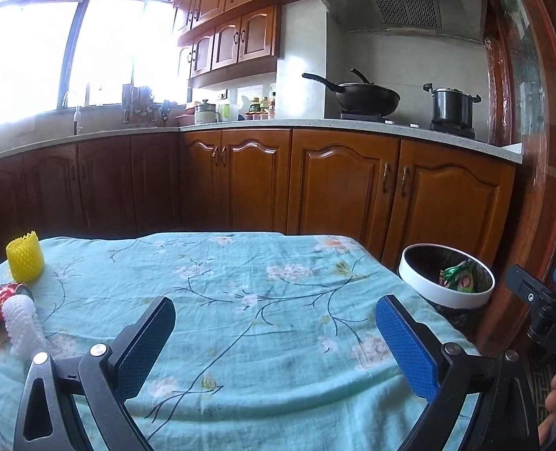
**Does point <361, 276> sit beyond the 90 centimeters mark from the camera?**
No.

**Find the depth of point <287, 164>.**
~103.8 centimeters.

**I want the one farther from the camera, point <137, 173> or point <148, 91>.**
Point <148, 91>.

**So how far away from us is point <432, 70> in this picture?**
~102.6 centimeters.

**camera to point <324, 318> distance pls**
~29.0 centimeters.

